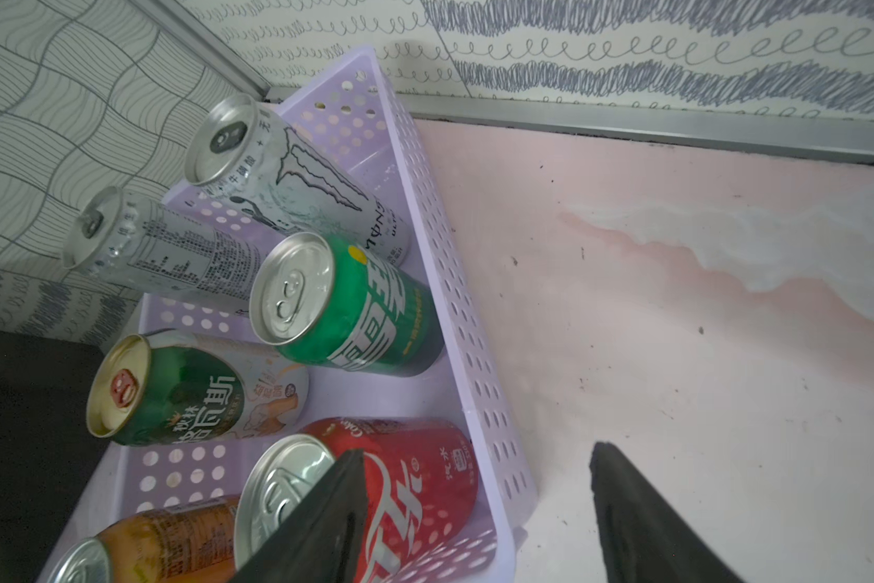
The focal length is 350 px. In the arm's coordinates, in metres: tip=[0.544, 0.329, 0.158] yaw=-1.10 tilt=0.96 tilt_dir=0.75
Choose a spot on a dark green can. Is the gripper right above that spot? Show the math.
Dark green can: pixel (342, 312)
Where the gripper would land: (559, 454)
Offset right in the image ≈ -0.079 m
Offset up in the image ≈ 0.058 m
Image right, in the arm's axes = (cos(yaw), sin(yaw)) = (cos(-1.10), sin(-1.10)) = (0.454, -0.891)
Image up, in the arm's axes = (-sin(yaw), cos(yaw)) = (0.891, 0.454)
Move = offset right × image right + offset up × image up = -0.079 × (0.454, -0.891) + 0.058 × (0.891, 0.454) = (0.016, 0.097) m
New position = tip + move = (0.544, 0.329) + (0.016, 0.097) = (0.560, 0.426) m
Length of the move = √(0.016² + 0.097²) = 0.098 m
Lined up (within 0.02 m)? 0.098 ≥ 0.02, so no
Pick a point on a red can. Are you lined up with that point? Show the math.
Red can: pixel (419, 453)
Where the gripper would land: (559, 454)
Offset right in the image ≈ -0.056 m
Offset up in the image ≈ 0.002 m
Image right, in the arm's axes = (cos(yaw), sin(yaw)) = (cos(-1.10), sin(-1.10)) = (0.454, -0.891)
Image up, in the arm's axes = (-sin(yaw), cos(yaw)) = (0.891, 0.454)
Move = offset right × image right + offset up × image up = -0.056 × (0.454, -0.891) + 0.002 × (0.891, 0.454) = (-0.024, 0.051) m
New position = tip + move = (0.544, 0.329) + (-0.024, 0.051) = (0.520, 0.380) m
Length of the move = √((-0.024)² + 0.051²) = 0.056 m
Lined up (within 0.02 m)? 0.056 ≥ 0.02, so no
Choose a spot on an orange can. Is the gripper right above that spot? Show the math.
Orange can: pixel (165, 547)
Where the gripper would land: (559, 454)
Offset right in the image ≈ -0.182 m
Offset up in the image ≈ -0.038 m
Image right, in the arm's axes = (cos(yaw), sin(yaw)) = (cos(-1.10), sin(-1.10)) = (0.454, -0.891)
Image up, in the arm's axes = (-sin(yaw), cos(yaw)) = (0.891, 0.454)
Move = offset right × image right + offset up × image up = -0.182 × (0.454, -0.891) + (-0.038) × (0.891, 0.454) = (-0.116, 0.145) m
New position = tip + move = (0.544, 0.329) + (-0.116, 0.145) = (0.428, 0.474) m
Length of the move = √((-0.116)² + 0.145²) = 0.186 m
Lined up (within 0.02 m)? 0.186 ≥ 0.02, so no
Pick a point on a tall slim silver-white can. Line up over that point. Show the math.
Tall slim silver-white can: pixel (134, 244)
Where the gripper would land: (559, 454)
Offset right in the image ≈ -0.228 m
Offset up in the image ≈ 0.108 m
Image right, in the arm's axes = (cos(yaw), sin(yaw)) = (cos(-1.10), sin(-1.10)) = (0.454, -0.891)
Image up, in the arm's axes = (-sin(yaw), cos(yaw)) = (0.891, 0.454)
Move = offset right × image right + offset up × image up = -0.228 × (0.454, -0.891) + 0.108 × (0.891, 0.454) = (-0.007, 0.252) m
New position = tip + move = (0.544, 0.329) + (-0.007, 0.252) = (0.537, 0.581) m
Length of the move = √((-0.007)² + 0.252²) = 0.252 m
Lined up to begin with (within 0.02 m)? 0.252 ≥ 0.02, so no
